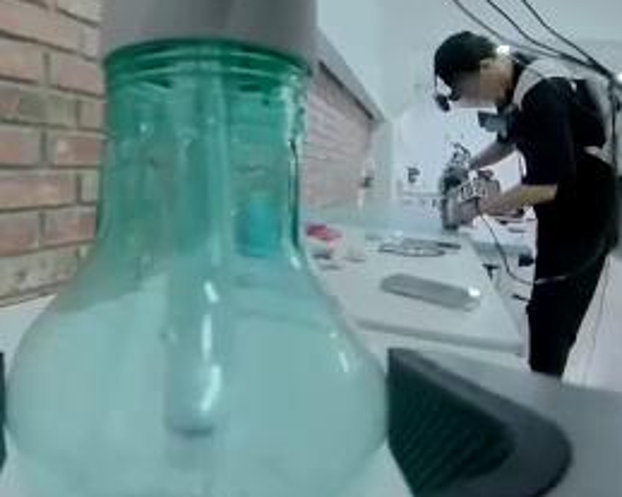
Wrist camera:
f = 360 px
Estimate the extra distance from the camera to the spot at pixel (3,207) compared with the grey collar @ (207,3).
27.7 cm.
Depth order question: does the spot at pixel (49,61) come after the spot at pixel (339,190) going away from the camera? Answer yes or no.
No.
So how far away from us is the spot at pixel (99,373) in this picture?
6.3 cm.
